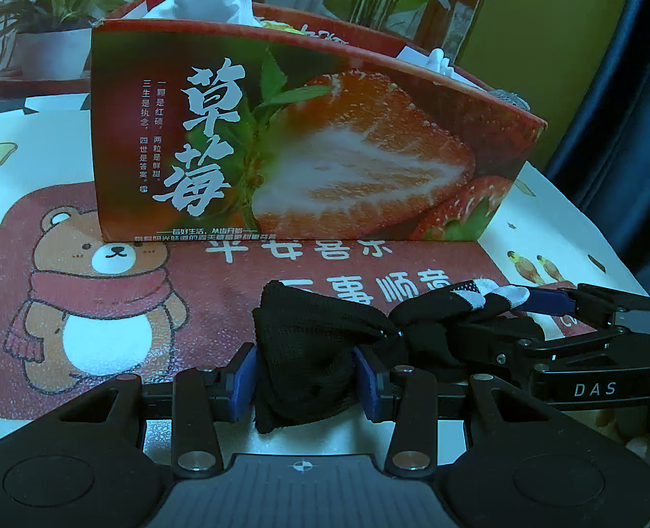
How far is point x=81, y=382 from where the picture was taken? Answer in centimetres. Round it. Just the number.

13

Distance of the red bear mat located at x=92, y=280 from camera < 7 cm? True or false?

False.

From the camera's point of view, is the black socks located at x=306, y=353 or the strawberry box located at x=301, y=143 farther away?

strawberry box

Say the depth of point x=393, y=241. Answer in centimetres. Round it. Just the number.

28

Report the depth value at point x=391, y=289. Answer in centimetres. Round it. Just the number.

24

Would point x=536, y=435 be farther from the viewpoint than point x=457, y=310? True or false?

False.

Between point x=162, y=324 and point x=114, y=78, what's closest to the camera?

point x=114, y=78

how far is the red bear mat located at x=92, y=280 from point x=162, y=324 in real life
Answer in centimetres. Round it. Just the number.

5

